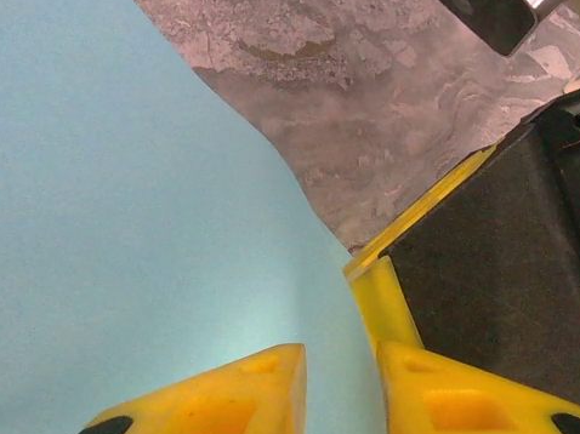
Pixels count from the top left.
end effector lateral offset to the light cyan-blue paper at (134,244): Left by 54 mm.
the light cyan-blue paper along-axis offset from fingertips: 38 mm.
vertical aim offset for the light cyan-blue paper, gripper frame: Up by 5 mm.
